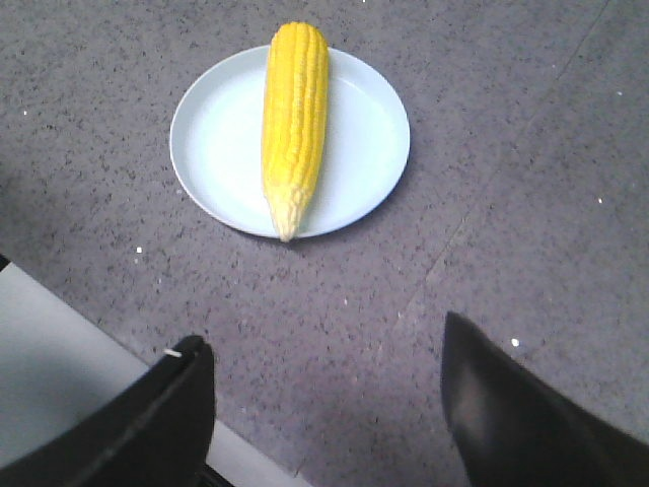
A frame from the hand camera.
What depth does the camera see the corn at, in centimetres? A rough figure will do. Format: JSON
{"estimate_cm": 38}
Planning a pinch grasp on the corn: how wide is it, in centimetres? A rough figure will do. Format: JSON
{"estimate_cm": 4}
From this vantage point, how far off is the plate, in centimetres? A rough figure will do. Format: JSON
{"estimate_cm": 40}
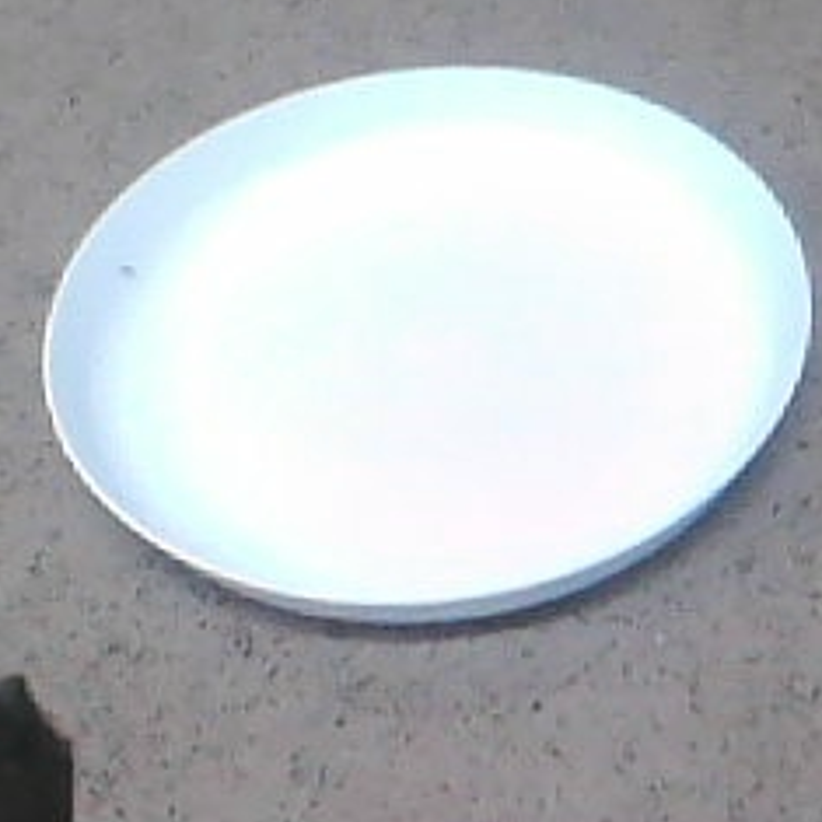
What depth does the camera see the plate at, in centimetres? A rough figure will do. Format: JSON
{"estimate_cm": 43}
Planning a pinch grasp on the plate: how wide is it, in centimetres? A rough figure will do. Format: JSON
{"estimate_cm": 18}
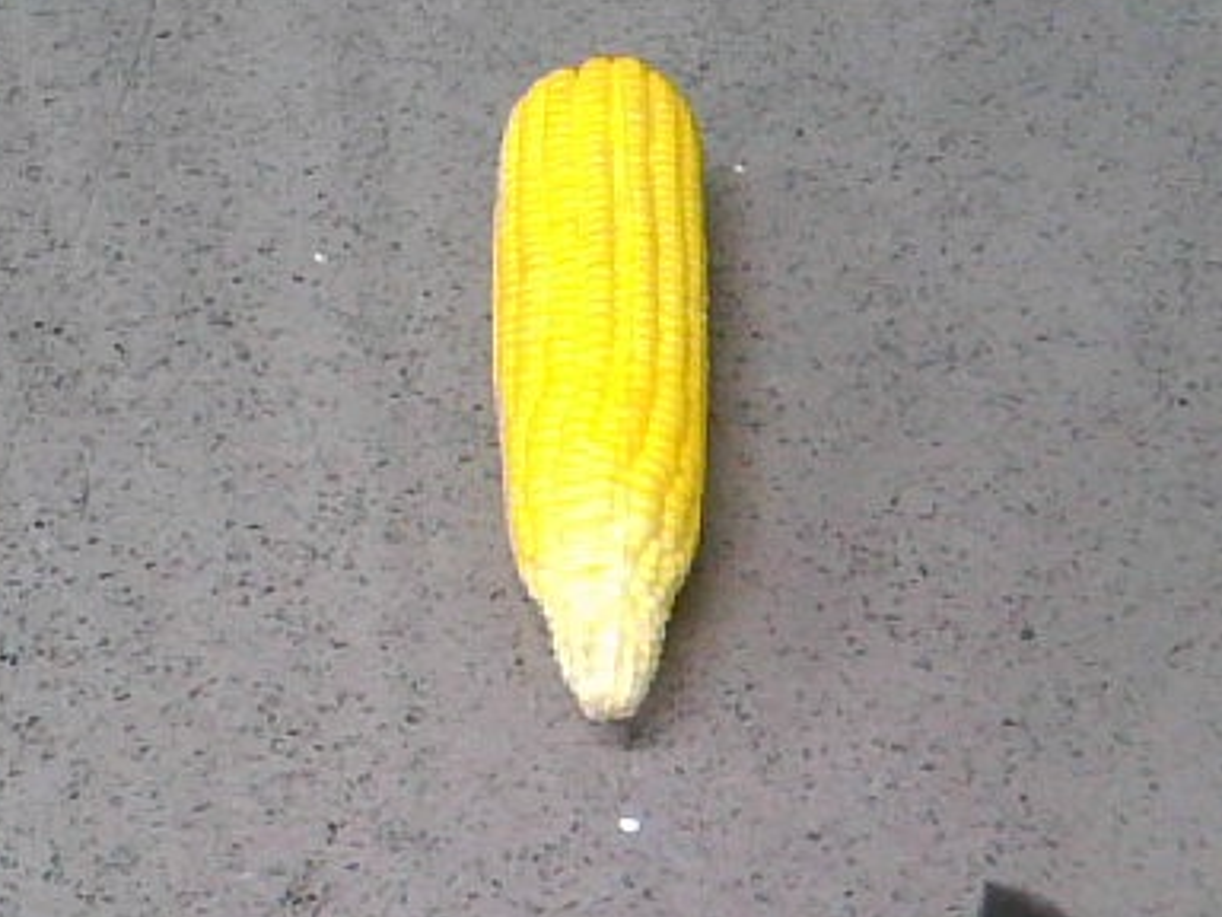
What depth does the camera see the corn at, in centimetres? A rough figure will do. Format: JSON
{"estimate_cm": 37}
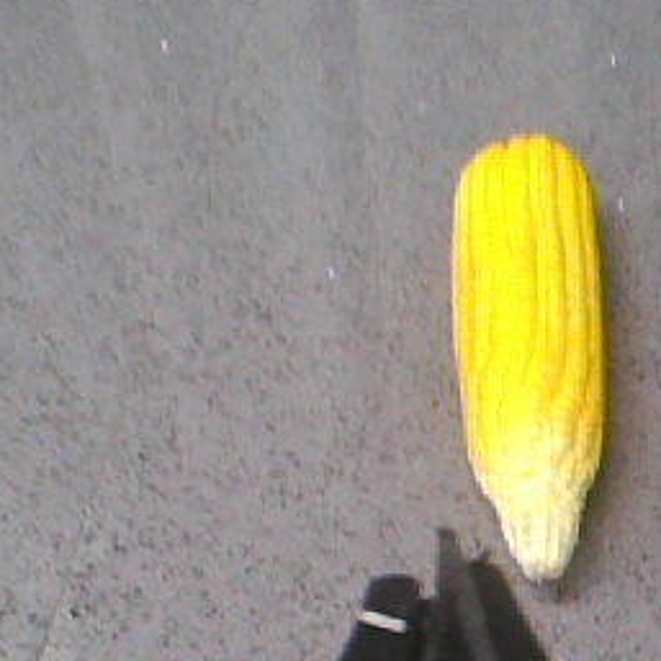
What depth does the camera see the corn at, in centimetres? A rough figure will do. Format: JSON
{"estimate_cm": 43}
